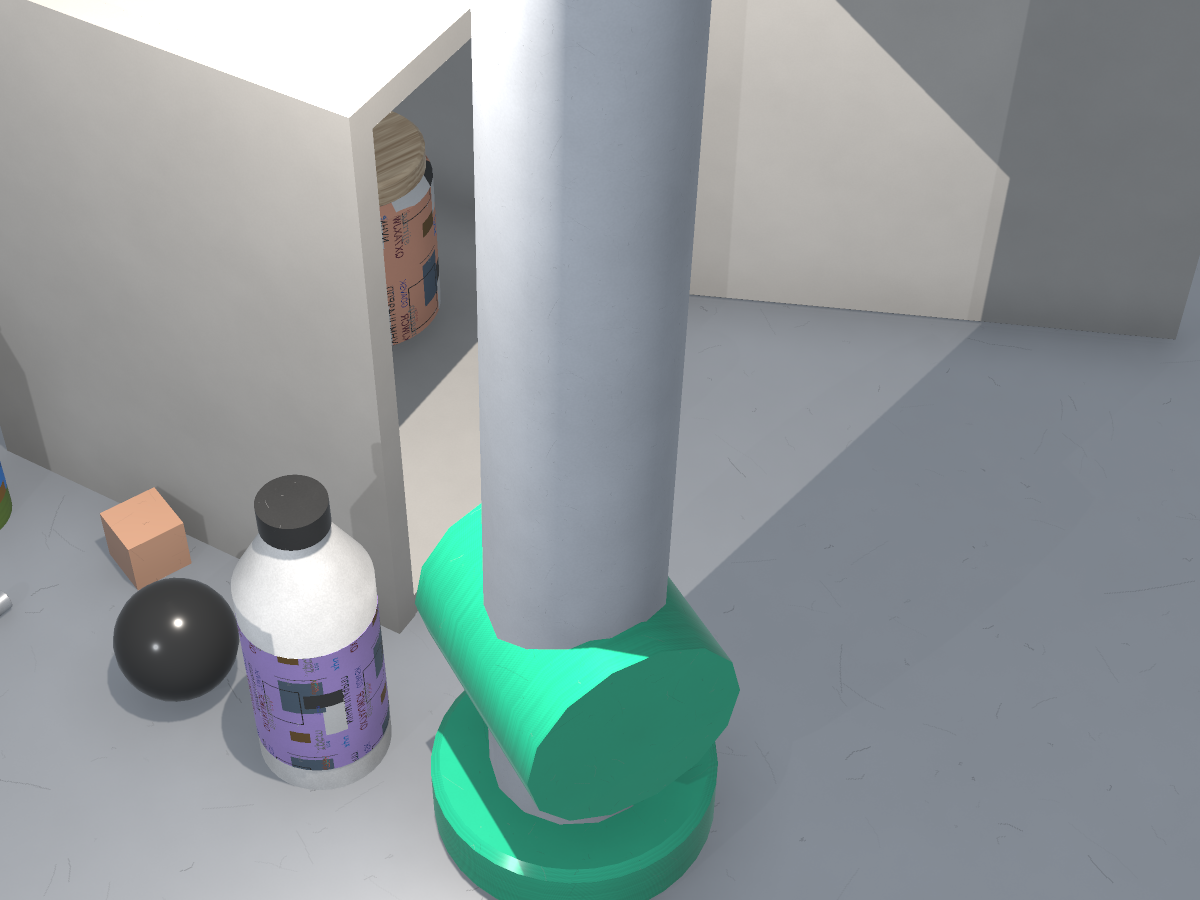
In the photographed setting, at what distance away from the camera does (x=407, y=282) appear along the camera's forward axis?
1.057 m

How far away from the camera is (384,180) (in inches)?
39.80

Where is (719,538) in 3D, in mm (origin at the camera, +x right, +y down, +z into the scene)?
(60, 44, 1012)

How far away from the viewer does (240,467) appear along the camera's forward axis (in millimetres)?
945

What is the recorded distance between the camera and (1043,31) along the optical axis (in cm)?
98.7

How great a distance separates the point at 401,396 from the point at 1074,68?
14.98 inches

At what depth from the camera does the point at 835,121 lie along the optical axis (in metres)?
1.041

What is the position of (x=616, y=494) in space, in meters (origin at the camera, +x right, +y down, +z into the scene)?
(0.006, 0.016, 0.711)

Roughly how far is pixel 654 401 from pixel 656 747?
0.178 metres

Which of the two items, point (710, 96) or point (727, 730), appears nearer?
point (727, 730)

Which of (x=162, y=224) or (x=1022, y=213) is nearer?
(x=162, y=224)

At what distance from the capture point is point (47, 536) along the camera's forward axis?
1.009m

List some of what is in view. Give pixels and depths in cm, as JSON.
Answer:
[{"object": "bottle", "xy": [311, 640], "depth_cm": 82.9}, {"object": "ball", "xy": [176, 639], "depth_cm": 89.9}]

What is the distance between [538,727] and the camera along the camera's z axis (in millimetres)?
764

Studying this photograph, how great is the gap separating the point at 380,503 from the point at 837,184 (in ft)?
1.061

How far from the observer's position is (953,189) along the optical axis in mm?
1062

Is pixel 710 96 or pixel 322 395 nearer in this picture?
pixel 322 395

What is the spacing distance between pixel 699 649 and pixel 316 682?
176 mm
